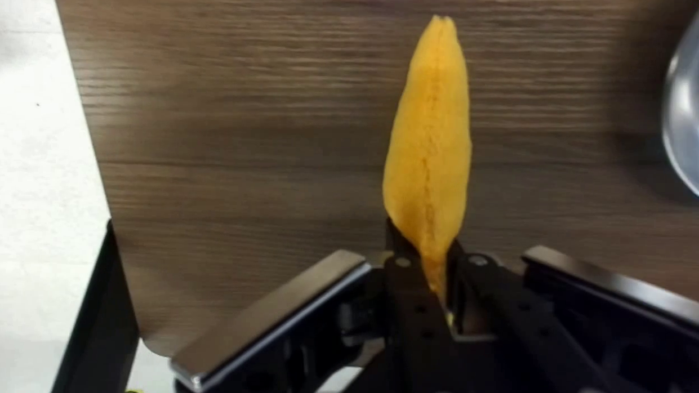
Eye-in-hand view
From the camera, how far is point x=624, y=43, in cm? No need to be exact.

About 18 centimeters.

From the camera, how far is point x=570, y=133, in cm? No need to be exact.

About 20 centimeters.

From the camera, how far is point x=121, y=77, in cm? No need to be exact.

About 20 centimeters.

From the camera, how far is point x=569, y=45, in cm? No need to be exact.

About 19 centimeters.

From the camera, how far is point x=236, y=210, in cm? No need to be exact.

About 24 centimeters.

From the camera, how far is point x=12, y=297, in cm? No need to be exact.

About 129 centimeters.

